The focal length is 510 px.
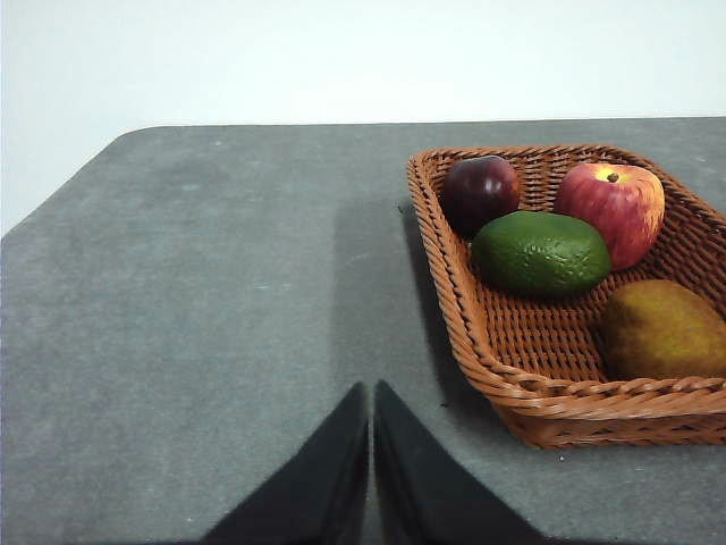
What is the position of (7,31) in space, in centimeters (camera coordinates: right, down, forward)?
(-43.0, -28.6, 60.4)

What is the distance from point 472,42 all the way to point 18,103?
1.887ft

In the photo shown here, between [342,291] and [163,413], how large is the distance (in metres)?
0.142

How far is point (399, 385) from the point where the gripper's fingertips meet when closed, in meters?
0.168

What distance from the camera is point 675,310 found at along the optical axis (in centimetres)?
25.7

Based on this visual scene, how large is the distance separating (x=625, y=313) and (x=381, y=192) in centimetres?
28.5

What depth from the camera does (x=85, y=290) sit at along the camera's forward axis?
0.363 m

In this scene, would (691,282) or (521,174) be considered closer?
(691,282)

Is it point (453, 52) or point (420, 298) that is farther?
point (453, 52)

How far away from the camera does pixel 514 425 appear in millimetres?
239

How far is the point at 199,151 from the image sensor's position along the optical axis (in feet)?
1.986

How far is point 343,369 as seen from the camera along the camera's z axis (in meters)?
0.297

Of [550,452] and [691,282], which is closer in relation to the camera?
[550,452]

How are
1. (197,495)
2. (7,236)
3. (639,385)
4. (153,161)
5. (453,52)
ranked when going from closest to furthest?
(639,385) → (197,495) → (7,236) → (153,161) → (453,52)

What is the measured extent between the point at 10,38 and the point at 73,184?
246mm

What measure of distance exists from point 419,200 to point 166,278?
191mm

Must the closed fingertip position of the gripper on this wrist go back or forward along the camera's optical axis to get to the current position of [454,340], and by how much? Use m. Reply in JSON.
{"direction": "forward", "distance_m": 0.109}

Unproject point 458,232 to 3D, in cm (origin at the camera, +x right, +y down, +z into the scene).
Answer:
(6.9, -3.2, 40.5)

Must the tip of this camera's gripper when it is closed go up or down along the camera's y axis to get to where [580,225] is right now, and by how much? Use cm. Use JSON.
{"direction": "up", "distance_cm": 5.9}

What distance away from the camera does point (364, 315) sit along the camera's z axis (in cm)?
34.1

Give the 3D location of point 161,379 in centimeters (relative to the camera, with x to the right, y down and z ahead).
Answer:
(-11.8, 6.0, 29.0)

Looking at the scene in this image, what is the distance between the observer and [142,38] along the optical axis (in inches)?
24.49

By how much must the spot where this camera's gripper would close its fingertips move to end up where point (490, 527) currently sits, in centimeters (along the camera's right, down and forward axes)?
(1.5, 0.4, -5.5)

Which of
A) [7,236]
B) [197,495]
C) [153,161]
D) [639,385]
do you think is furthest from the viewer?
[153,161]

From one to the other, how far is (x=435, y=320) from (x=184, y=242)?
0.719 feet

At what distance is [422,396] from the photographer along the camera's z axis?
28.0 cm

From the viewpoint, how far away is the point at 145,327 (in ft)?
1.079
